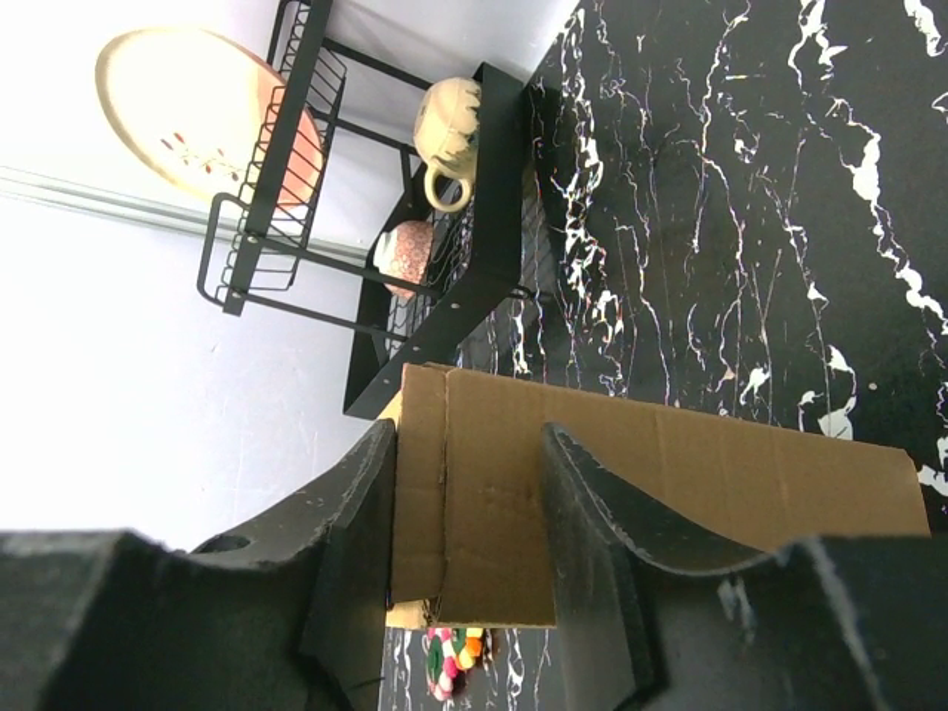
1. Does reaching the box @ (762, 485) mean moving the hand left or right?
right
